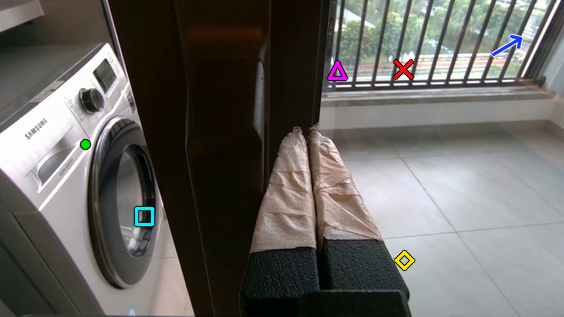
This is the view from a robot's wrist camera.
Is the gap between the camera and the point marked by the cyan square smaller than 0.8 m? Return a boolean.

false

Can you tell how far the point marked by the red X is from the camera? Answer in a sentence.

It's roughly 2.18 m from the lens.

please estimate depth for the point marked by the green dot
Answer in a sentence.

Its depth is about 0.70 m.

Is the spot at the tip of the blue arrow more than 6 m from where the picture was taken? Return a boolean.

false

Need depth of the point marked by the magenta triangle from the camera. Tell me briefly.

2.08 m or so.

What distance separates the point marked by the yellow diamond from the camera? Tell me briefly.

1.45 m.

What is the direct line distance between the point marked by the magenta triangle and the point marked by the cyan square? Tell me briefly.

Close to 1.53 m.

